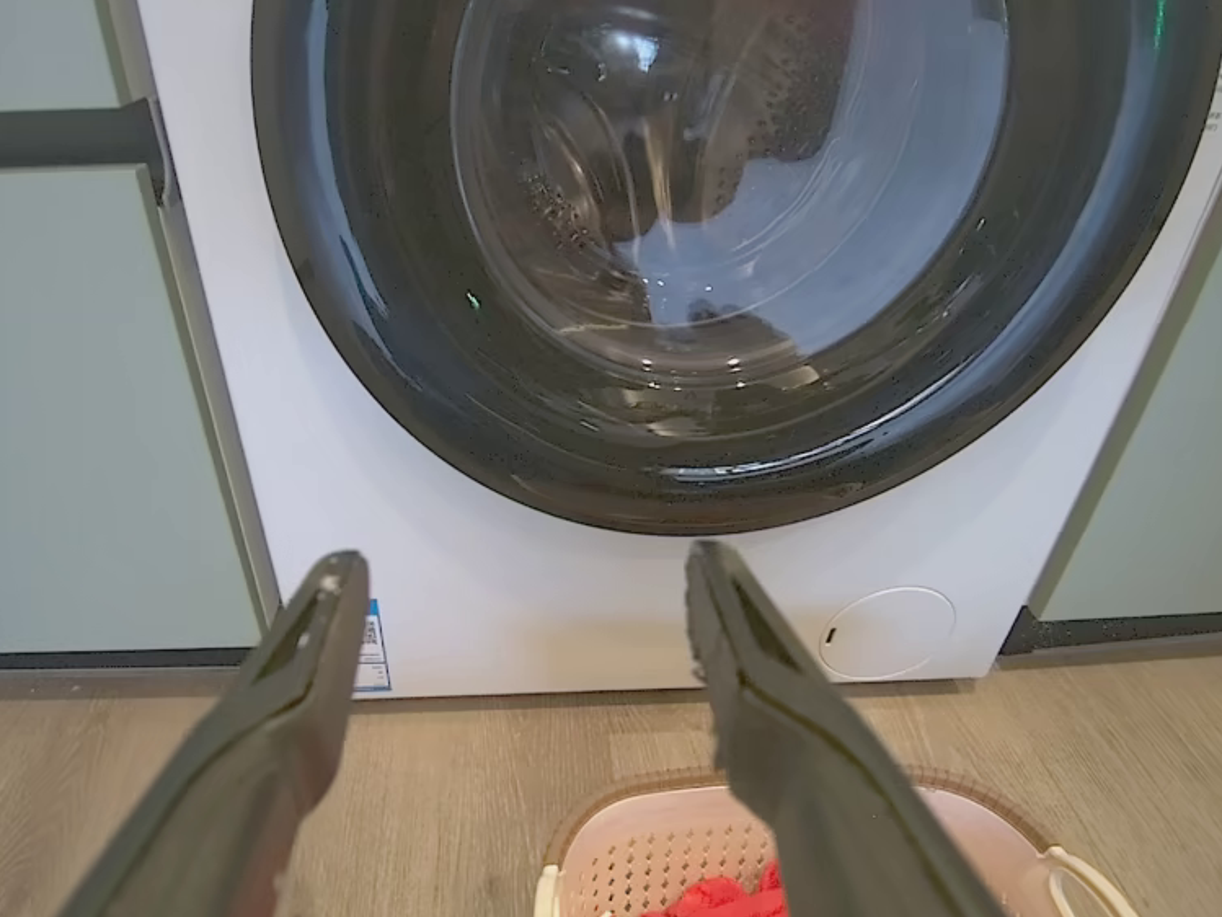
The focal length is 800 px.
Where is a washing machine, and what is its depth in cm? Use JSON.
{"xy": [694, 196], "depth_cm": 46.8}
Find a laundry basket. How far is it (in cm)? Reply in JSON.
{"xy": [664, 832], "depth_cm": 50.1}
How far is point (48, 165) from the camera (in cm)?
43.2
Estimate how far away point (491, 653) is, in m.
0.660
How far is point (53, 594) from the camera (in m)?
0.619
